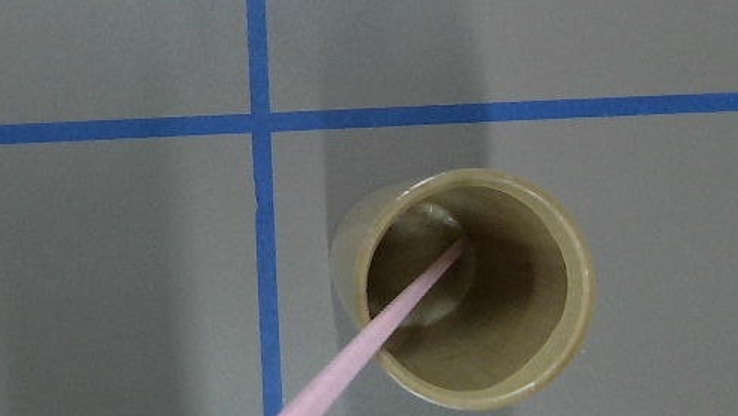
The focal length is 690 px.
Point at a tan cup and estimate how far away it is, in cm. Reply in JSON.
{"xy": [498, 328], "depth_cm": 28.4}
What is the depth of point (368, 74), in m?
0.357
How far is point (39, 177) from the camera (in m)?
0.352
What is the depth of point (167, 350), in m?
0.352
